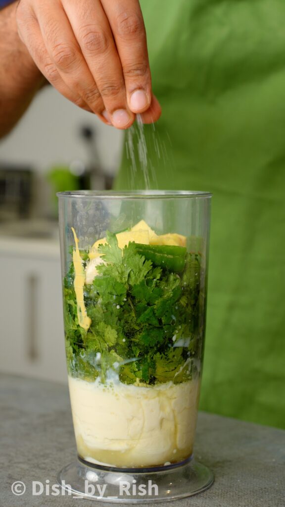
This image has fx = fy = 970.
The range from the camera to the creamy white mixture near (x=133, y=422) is 558 mm.
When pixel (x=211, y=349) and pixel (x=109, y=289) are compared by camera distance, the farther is pixel (x=211, y=349).
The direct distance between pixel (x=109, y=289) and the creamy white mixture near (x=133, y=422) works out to 80 mm.
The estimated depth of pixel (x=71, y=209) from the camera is 565 mm.
